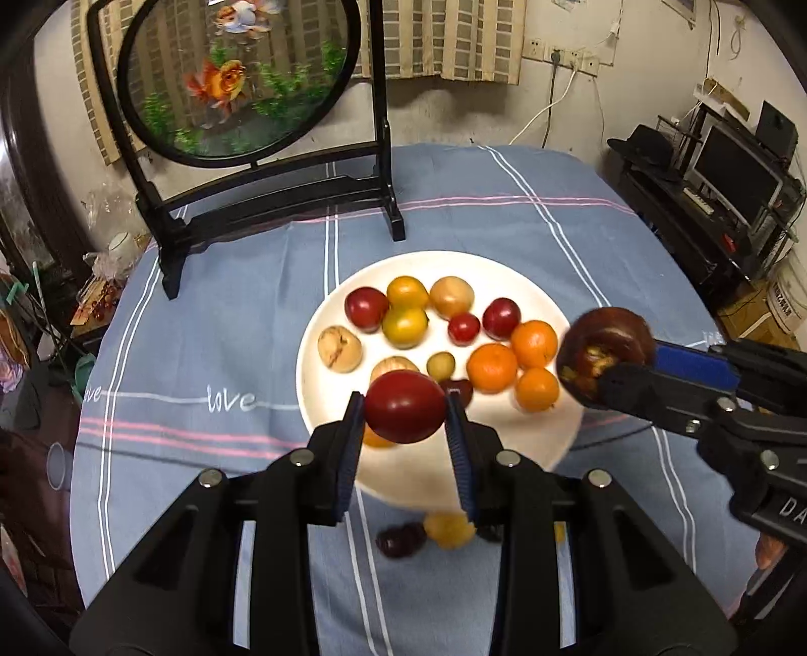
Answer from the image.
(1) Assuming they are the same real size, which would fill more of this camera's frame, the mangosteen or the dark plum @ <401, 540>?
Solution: the mangosteen
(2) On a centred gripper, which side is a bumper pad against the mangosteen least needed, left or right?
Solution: left
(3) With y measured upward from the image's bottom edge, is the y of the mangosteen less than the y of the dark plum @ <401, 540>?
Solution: no
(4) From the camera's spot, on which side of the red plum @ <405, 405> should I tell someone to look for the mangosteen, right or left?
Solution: right
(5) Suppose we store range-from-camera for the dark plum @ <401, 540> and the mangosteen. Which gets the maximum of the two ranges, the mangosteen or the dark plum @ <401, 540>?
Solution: the dark plum
